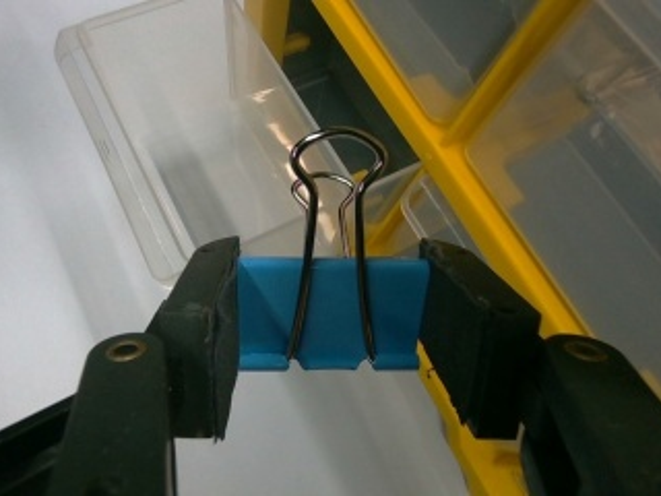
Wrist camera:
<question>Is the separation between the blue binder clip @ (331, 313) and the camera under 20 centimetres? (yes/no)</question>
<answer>yes</answer>
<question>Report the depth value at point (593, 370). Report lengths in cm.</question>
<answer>about 6.4 centimetres</answer>
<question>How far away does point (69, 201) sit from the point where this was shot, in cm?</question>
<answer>about 24.9 centimetres</answer>
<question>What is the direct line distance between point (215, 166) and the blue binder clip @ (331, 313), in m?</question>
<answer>about 0.214 metres</answer>
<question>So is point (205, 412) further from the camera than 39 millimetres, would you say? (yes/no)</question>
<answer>yes</answer>
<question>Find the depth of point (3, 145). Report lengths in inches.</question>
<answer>about 10.0 inches</answer>
